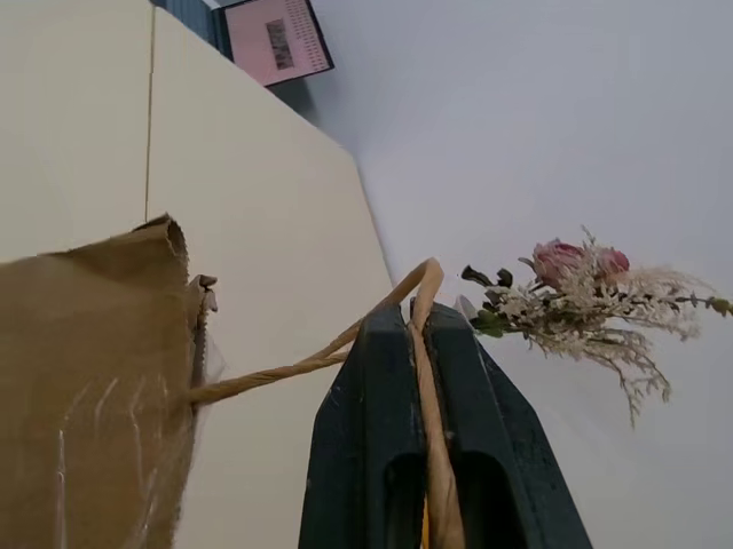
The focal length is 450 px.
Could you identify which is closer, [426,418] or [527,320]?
[426,418]

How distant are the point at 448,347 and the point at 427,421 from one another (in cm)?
1.4

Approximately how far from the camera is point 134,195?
1.219 ft

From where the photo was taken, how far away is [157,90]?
463 millimetres

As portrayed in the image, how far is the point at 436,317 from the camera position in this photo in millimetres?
82

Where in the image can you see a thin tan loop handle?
[286, 368]

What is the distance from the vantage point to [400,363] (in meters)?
0.07

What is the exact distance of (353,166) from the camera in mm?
845

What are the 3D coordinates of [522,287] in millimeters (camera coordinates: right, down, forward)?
(142, 11, 398)

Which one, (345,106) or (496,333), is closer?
(496,333)

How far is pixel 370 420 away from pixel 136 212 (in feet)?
1.19

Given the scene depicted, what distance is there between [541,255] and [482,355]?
33.6 cm

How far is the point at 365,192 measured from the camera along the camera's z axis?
0.83 m

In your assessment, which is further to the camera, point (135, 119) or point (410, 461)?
point (135, 119)

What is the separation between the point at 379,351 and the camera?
0.238 feet

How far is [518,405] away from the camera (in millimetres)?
68

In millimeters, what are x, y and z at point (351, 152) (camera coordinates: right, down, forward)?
(-21, -230, 850)
